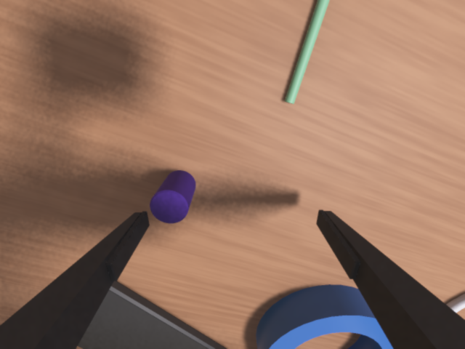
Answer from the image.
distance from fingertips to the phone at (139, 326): 123 mm
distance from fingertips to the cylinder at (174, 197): 35 mm
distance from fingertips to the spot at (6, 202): 139 mm
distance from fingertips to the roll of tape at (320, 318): 95 mm
